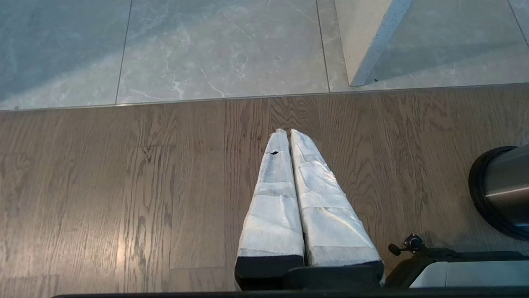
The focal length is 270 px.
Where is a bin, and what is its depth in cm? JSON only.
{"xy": [502, 182], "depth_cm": 60.3}
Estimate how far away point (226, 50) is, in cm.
82.3
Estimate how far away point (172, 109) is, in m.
0.759
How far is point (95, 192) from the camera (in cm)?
68.9
